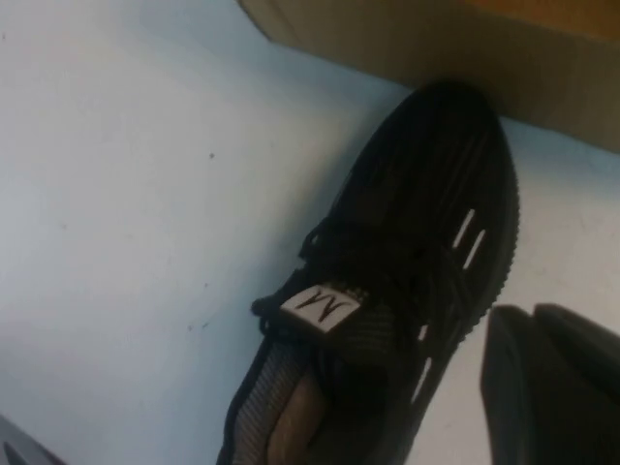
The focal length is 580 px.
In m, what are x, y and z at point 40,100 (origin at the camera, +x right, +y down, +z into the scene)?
(-0.215, -0.114, 0.484)

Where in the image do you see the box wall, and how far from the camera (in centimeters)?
(436, 39), 29.6 centimeters

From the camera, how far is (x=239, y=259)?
39.7 cm

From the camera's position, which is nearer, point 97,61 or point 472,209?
point 472,209

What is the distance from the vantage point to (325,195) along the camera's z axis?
1.274 feet

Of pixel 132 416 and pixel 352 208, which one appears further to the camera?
pixel 132 416

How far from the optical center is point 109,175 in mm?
445

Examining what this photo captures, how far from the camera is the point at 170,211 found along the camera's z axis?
0.422 m

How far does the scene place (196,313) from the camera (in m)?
0.398

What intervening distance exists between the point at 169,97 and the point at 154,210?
0.089 m

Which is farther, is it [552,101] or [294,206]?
[294,206]

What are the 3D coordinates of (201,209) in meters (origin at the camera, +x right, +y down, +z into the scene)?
(-0.072, -0.021, 0.415)

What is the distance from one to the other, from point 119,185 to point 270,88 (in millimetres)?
135

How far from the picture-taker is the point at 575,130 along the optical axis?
1.081 ft

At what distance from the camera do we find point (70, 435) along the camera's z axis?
0.408 meters

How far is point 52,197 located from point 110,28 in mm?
146

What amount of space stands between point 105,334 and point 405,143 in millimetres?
249

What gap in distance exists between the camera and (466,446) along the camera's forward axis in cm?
32.9
